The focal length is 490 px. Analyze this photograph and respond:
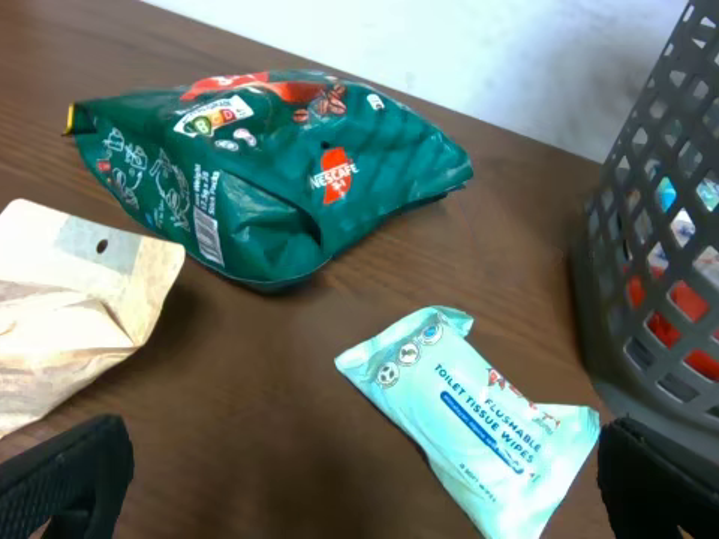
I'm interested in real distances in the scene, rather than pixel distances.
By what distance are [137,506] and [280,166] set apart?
0.19m

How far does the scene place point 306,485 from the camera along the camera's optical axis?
0.23 m

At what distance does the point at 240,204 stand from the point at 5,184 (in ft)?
0.59

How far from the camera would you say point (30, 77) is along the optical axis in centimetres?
41.4

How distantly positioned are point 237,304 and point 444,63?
1.361 feet

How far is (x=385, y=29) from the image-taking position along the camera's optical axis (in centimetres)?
55.6

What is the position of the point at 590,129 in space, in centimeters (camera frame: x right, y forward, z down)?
(27.7, 57.6, -16.8)

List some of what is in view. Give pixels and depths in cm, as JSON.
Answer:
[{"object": "green Nescafe bag", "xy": [279, 165], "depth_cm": 29.5}, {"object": "light blue wipes packet", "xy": [471, 412], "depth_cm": 22.6}, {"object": "beige pouch", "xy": [15, 324], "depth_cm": 19.4}]

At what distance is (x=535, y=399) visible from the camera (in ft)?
0.98

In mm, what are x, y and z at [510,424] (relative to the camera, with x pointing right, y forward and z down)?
(69, 220, 71)

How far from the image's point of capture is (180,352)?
0.26 m

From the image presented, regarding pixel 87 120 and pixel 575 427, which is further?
pixel 87 120

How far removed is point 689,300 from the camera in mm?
242

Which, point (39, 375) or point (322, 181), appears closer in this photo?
point (39, 375)

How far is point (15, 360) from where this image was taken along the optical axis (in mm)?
189

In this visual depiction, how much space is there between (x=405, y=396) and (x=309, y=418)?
51mm

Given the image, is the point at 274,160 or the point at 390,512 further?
the point at 274,160

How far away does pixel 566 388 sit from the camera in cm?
31.2
